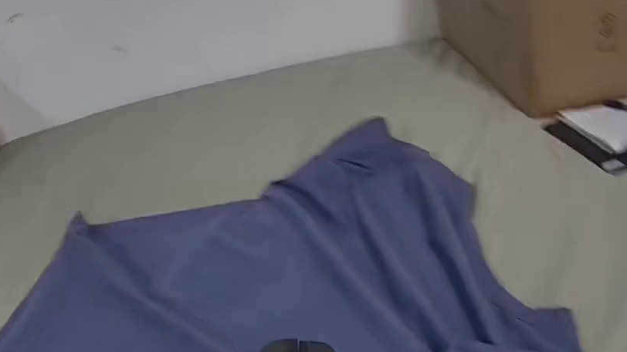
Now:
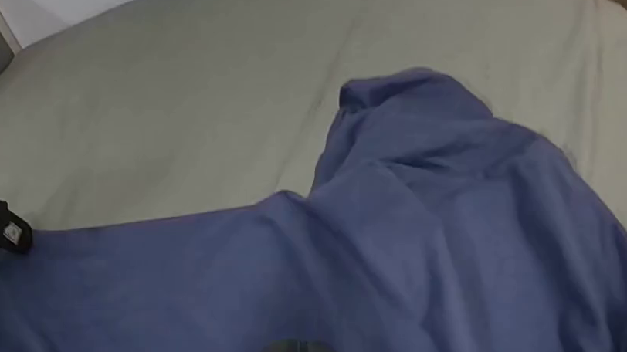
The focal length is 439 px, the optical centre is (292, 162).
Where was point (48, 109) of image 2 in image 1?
[41, 197]
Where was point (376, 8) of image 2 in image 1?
[323, 124]
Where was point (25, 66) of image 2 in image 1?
[13, 158]
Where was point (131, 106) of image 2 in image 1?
[120, 200]
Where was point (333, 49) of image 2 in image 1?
[287, 158]
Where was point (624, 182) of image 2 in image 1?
[502, 243]
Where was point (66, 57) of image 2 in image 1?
[53, 154]
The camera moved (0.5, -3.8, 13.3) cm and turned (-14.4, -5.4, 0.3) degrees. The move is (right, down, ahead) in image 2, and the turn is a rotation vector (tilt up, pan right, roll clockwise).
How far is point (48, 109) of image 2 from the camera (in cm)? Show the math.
Match in image 1: (41, 197)
Lens distortion: too large to triangulate
Depth by eye ~ 71.6 cm
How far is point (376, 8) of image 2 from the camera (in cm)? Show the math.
Match in image 1: (323, 124)
Lens distortion: too large to triangulate
Depth by eye ~ 61.1 cm
